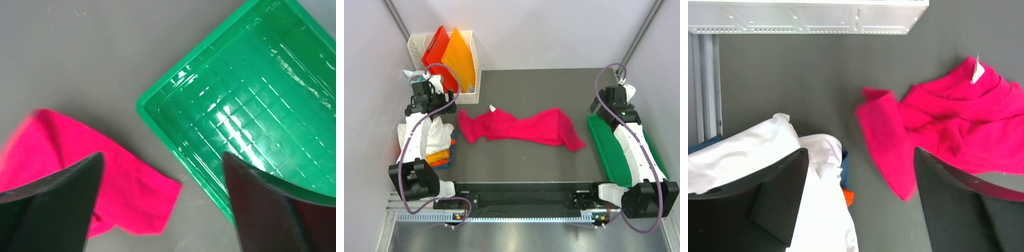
Distance of the green tray seen at (157, 113) from the gripper fingertips? Roughly is fine. 19 cm from the fingertips.
